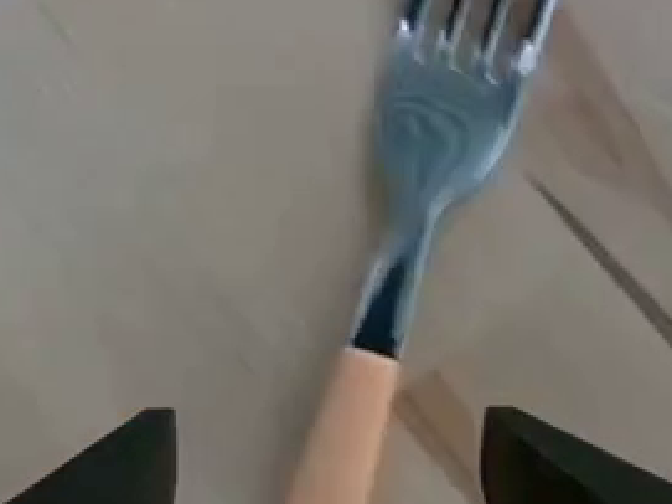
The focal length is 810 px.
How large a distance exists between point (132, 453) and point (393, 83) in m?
0.086

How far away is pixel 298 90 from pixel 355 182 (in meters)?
0.020

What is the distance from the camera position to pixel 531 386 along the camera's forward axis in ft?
0.475

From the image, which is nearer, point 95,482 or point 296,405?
point 95,482

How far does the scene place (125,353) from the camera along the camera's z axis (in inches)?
5.84

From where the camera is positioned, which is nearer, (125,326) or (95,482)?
(95,482)

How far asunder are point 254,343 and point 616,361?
6.4 cm

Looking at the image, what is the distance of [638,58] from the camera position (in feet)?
0.478

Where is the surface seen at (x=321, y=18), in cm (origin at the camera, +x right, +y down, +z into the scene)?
(-0.3, -4.2, 14.9)

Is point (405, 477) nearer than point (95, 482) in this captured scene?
No

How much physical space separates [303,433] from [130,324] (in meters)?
0.038

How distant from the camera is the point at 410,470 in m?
0.145

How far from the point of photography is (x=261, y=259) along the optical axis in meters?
0.148

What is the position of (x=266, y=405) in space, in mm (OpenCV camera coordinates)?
(-13, 28, 147)

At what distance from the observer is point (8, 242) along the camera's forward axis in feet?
0.492

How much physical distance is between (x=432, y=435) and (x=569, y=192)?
0.049 m

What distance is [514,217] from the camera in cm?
14.6

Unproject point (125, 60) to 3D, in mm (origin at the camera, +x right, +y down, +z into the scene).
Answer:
(-39, -35, 150)

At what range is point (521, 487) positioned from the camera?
3.69 inches

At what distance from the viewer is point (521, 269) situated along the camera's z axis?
14.6 cm

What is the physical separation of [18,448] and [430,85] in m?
0.102
